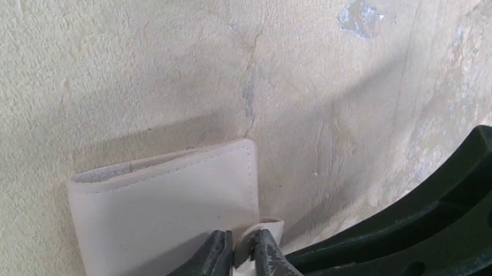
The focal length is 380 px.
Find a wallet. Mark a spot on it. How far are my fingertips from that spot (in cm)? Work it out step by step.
Where the fingertips would meet: at (243, 238), depth ≈ 14.8 cm
Wallet: at (157, 210), depth ≈ 14.2 cm
Ahead = object depth − fingertip depth = 14.2 − 14.8 = -0.6 cm
Right of the fingertips ≈ -3.2 cm
Down from the fingertips ≈ -1.1 cm
Total distance = √(ahead² + right² + down²) = √((-0.6)² + (-3.2)² + (-1.1)²) = 3.4 cm
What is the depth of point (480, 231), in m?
0.113
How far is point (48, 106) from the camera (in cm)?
12.1
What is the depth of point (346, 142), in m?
0.220
